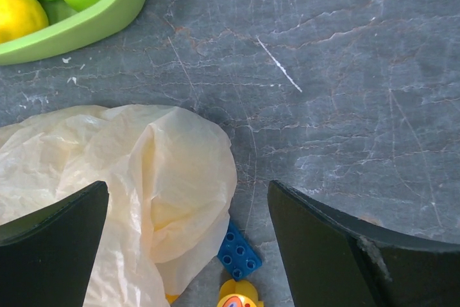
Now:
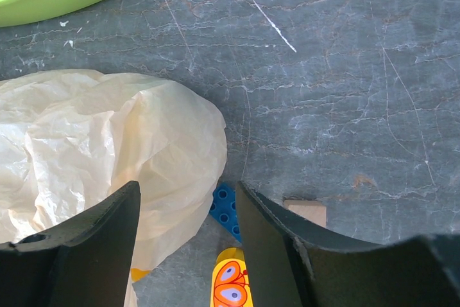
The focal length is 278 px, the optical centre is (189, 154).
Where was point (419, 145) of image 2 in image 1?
[426, 187]
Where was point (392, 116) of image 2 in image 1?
[398, 157]
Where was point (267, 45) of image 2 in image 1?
[272, 85]
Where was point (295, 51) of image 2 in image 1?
[300, 90]
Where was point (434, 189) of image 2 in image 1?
[441, 231]
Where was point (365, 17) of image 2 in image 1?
[371, 57]
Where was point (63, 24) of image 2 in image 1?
[65, 61]
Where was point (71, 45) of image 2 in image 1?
[74, 82]
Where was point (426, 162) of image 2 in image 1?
[433, 203]
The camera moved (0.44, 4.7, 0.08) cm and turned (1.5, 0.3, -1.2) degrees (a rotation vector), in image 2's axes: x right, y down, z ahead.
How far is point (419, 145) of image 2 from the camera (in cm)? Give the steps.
Same point in image 1: (426, 187)
Lens distortion: small
With the camera's turn undone = (426, 187) rotated by (-1.5, -0.3, 1.2) degrees = (424, 199)
Shift in y = 199 - 145 = 54 px
Pixels from centre = 199 - 154 = 45 px
Depth = (focal length · move down - pixels from centre · move ahead) / shift = (278 · 4.7 - 45 · 0.08) / 54 = (1306.6 - 3.6) / 54 = 1303 / 54 = 24.1 cm
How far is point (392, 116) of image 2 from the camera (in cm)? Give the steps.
Same point in image 1: (398, 157)
Lens distortion: small
With the camera's turn undone = (398, 157) rotated by (-1.5, -0.3, 1.2) degrees = (396, 169)
Shift in y = 169 - 116 = 53 px
Pixels from centre = 169 - 154 = 15 px
Depth = (focal length · move down - pixels from centre · move ahead) / shift = (278 · 4.7 - 15 · 0.08) / 53 = (1306.6 - 1.2) / 53 = 1305.4 / 53 = 24.6 cm
